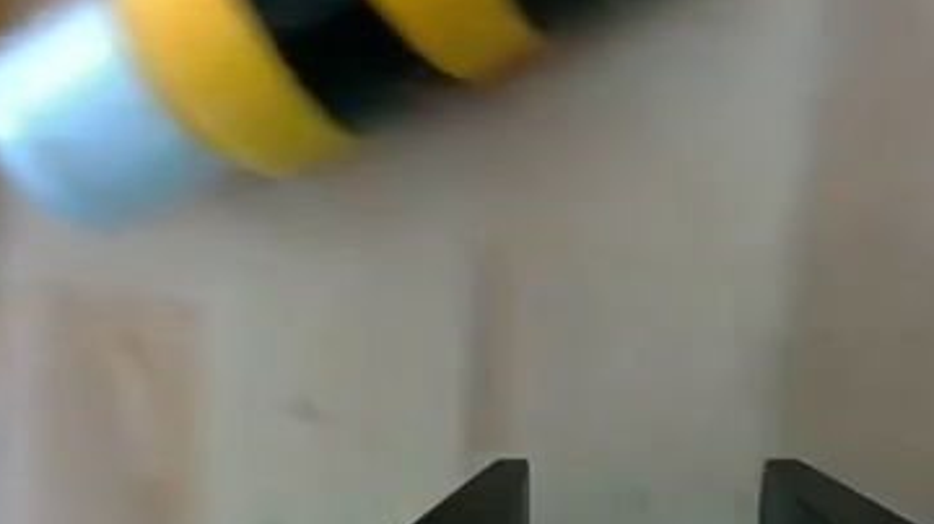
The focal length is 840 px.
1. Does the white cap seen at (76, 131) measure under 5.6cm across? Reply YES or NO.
YES
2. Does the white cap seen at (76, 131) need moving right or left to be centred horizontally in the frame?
right
